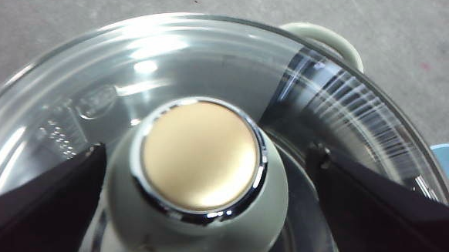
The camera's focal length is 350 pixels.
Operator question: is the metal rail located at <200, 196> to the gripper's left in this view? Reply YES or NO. Metal rail not visible
